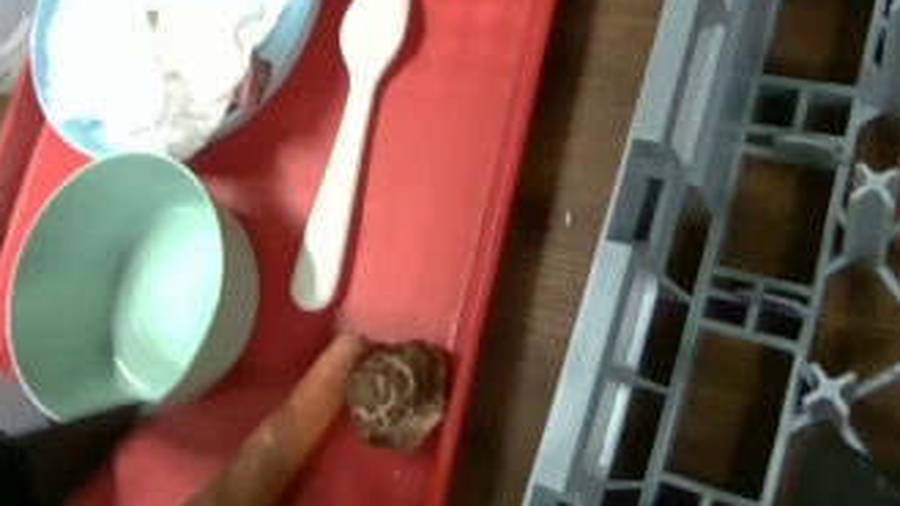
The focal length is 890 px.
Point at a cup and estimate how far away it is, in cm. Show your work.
Location: (135, 280)
Edges: (8, 301), (251, 261)
Apparent span = sqrt((251 - 8)^2 + (301 - 261)^2) = 246 px
Actual span ≈ 10.9 cm
Distance = focal length * actual span / apparent span = 890 * 10.9 / 246 = 39.4 cm
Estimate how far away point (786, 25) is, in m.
0.331
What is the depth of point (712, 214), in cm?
30.8
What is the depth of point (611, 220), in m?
0.240
